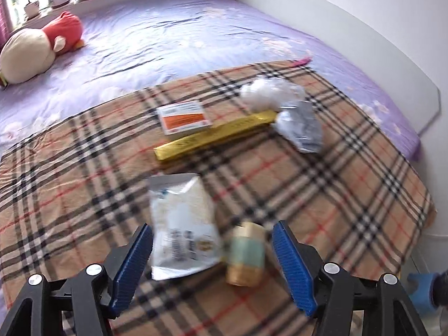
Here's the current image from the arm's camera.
Query: To shift the view from the crumpled silver wrapper toward the white foil pouch, should the camera pan left or right?
Result: Left
Query: Which way would a fan aimed from the white foil pouch at the crumpled silver wrapper push the air, right or left as seen by the camera?
Result: Right
Query: If pixel rows were numbered from the bottom of the photo upward, which of the white plastic wad or the white foil pouch would sit on a lower-numbered row?
Result: The white foil pouch
Query: If the camera faces along -z, as in OpenGL, which would have the smaller z coordinate, the white foil pouch or the white plastic wad?
Result: The white plastic wad
